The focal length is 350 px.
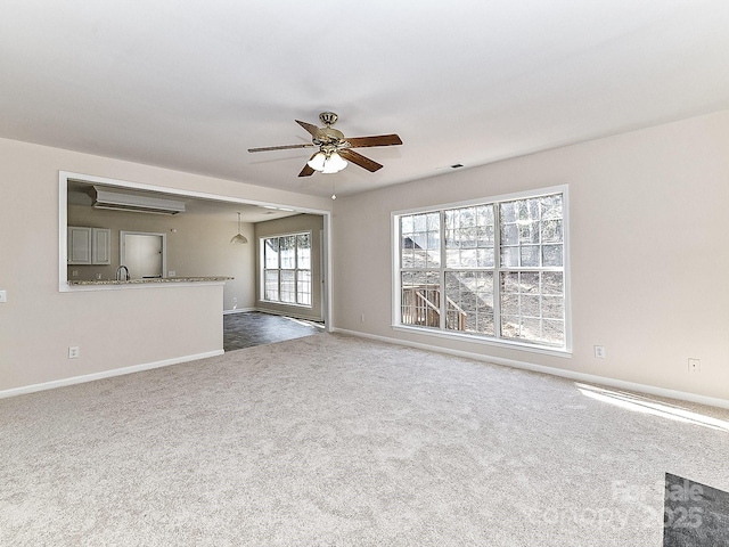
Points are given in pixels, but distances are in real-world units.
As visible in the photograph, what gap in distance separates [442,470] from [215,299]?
4003 millimetres

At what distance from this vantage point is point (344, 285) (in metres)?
6.21

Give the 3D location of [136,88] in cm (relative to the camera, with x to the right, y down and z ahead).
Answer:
(-160, -130, 245)

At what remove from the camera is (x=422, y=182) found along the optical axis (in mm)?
5043

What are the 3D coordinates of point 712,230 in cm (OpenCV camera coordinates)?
(297, -37, 298)

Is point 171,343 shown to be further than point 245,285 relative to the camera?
No

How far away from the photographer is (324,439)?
8.00ft

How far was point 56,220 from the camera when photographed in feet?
11.9

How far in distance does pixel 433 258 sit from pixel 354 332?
6.47ft

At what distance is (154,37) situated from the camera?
1911 mm

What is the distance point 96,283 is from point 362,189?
3727 mm

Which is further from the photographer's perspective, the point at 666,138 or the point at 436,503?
the point at 666,138

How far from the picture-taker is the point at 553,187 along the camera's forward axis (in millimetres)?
3814

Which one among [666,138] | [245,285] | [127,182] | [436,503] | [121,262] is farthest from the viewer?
[245,285]

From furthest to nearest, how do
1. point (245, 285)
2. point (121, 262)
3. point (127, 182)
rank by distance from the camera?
point (245, 285)
point (121, 262)
point (127, 182)

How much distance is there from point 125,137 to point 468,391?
4093mm

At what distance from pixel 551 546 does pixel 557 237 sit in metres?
3.16

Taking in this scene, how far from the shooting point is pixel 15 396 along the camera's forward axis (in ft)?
11.0

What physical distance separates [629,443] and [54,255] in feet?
17.6

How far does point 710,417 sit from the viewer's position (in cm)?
276

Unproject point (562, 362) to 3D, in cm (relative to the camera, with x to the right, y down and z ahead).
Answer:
(215, 97, 380)

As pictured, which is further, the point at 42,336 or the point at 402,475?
the point at 42,336

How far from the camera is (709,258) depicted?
118 inches
